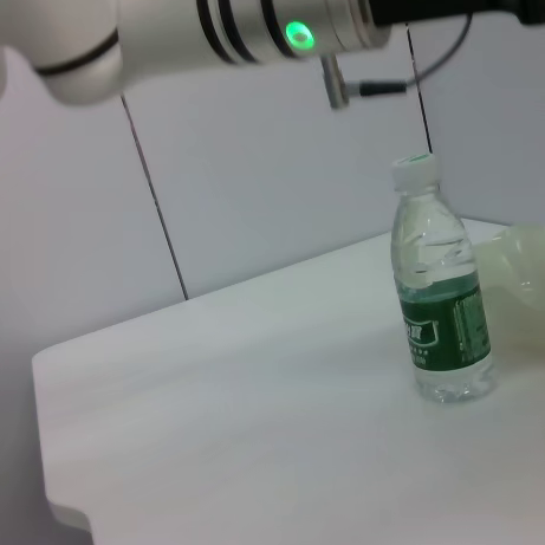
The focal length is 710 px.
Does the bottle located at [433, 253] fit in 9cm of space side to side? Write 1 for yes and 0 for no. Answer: 1
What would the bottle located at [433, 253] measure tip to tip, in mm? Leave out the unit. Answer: 180
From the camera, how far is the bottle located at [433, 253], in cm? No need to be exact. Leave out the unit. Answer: 50
